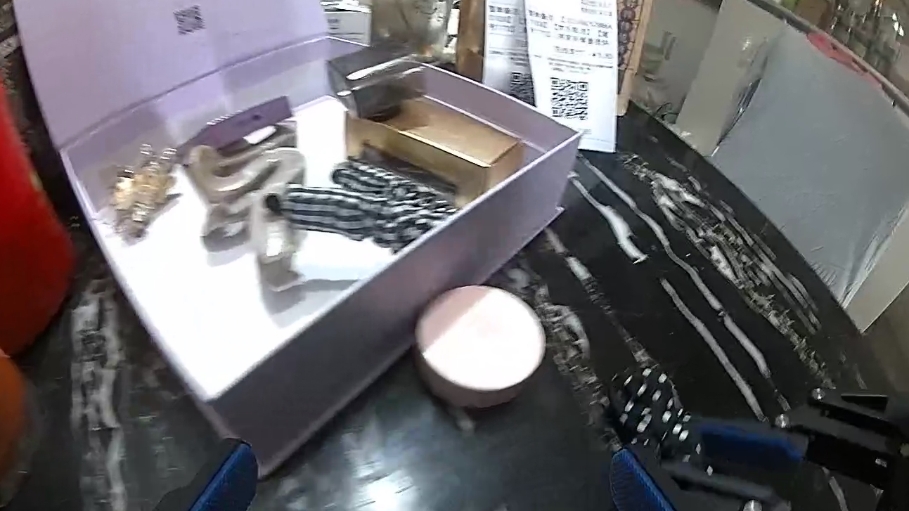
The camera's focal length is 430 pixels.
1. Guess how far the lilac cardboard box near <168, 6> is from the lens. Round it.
Approx. 19 cm.
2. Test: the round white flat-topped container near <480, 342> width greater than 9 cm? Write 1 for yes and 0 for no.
0
